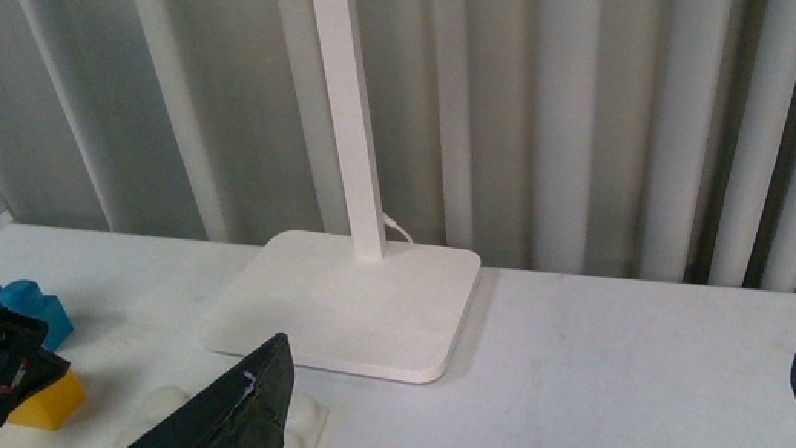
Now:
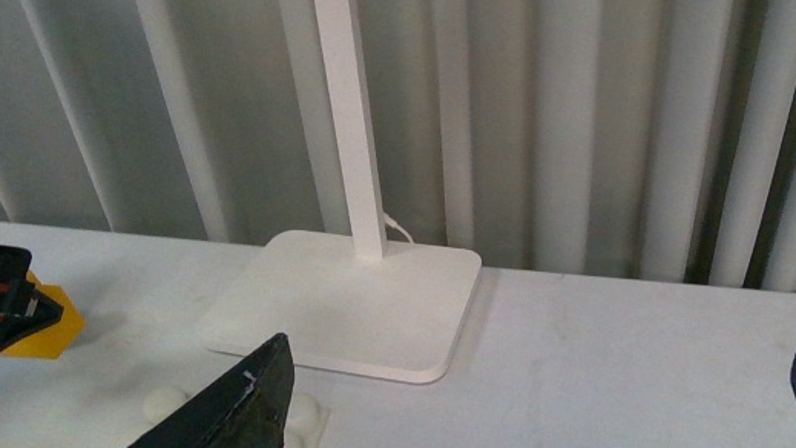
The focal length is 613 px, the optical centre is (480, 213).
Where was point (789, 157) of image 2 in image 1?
[788, 156]
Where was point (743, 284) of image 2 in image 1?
[742, 284]
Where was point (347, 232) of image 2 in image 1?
[346, 232]
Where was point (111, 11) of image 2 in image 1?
[110, 11]
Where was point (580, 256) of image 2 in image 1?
[579, 256]
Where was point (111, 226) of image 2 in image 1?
[110, 226]
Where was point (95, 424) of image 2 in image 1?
[94, 424]
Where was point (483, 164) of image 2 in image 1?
[483, 164]
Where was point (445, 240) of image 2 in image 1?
[444, 240]
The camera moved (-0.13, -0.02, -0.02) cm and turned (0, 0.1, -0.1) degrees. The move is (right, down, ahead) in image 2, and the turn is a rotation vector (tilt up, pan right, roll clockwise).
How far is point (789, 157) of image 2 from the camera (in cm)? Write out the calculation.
In image 1: (788, 156)
Lens distortion: small
Corrected for the turn = (788, 156) rotated by (0, -0.1, 0.1) degrees = (787, 157)
Shift in x = 787 − 789 = -2 px, too small to triangulate
Estimated depth ≈ 52.7 cm
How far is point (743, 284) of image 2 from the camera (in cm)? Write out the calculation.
In image 1: (742, 284)
Lens distortion: small
Corrected for the turn = (742, 284) rotated by (0, -0.1, 0.1) degrees = (741, 284)
Shift in x = 741 − 743 = -2 px, too small to triangulate
Estimated depth ≈ 59.3 cm
